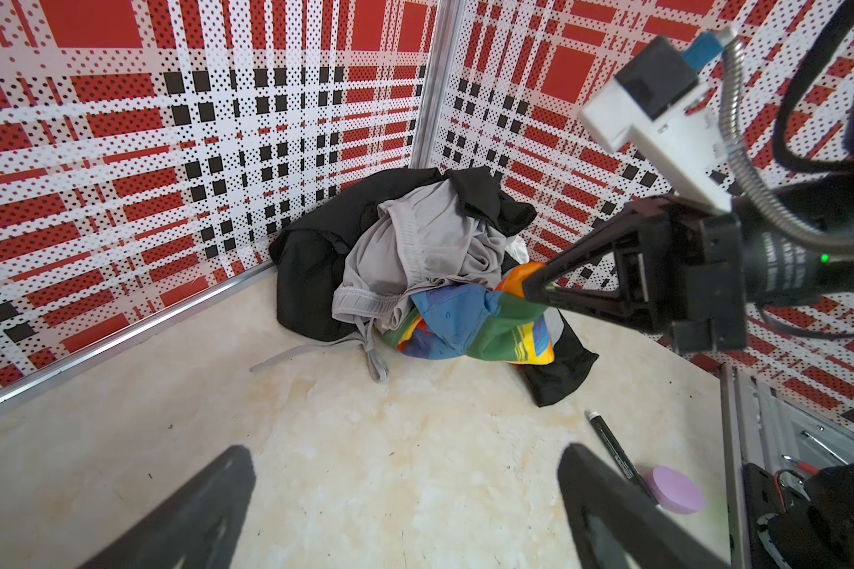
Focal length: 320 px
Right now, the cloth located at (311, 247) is 17.0 in from the gripper tips.
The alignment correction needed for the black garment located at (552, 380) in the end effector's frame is 8.6 in right and 9.5 in down.
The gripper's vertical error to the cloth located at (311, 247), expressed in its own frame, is 3.5 in down.
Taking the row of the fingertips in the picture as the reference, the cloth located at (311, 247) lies above it.
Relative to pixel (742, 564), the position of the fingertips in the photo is higher.
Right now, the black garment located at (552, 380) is 17.2 in from the gripper tips.
